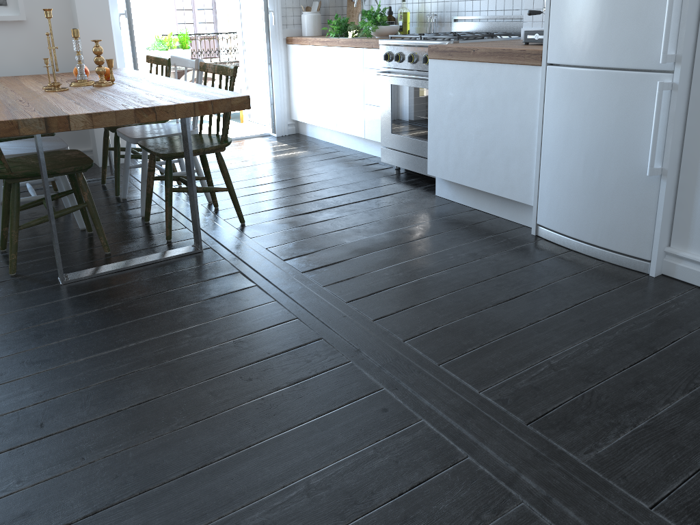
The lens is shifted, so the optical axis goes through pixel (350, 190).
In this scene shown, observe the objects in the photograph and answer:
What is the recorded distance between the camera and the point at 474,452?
4.89ft

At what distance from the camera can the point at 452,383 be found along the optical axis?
177cm

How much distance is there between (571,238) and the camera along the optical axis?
8.95ft

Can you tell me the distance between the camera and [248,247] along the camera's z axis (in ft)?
9.34

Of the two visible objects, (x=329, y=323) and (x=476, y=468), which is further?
(x=329, y=323)

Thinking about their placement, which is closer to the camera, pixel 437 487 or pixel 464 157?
pixel 437 487

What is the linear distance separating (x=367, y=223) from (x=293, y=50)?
2631 mm

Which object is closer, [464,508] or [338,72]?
[464,508]

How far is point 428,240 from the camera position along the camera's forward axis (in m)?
2.88

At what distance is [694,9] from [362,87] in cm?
261

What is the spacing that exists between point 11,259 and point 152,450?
149 centimetres

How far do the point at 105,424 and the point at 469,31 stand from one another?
3406 millimetres

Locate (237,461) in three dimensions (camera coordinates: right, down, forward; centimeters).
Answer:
(-28, 67, 148)

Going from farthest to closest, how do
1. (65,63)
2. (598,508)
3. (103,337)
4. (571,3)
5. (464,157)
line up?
(65,63) → (464,157) → (571,3) → (103,337) → (598,508)

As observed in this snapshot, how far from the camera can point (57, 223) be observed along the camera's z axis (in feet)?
10.8

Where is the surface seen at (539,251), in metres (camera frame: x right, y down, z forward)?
(0.85, 0.28, 2.72)

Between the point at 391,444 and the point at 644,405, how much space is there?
2.34 ft

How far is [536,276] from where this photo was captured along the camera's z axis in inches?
97.1

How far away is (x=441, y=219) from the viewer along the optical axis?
3165 millimetres

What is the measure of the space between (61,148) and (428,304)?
2023mm

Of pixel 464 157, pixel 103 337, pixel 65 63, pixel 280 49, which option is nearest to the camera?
pixel 103 337

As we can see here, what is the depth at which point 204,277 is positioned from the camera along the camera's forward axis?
2.55 m

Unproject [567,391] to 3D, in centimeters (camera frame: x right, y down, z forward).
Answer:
(62, 57, 172)
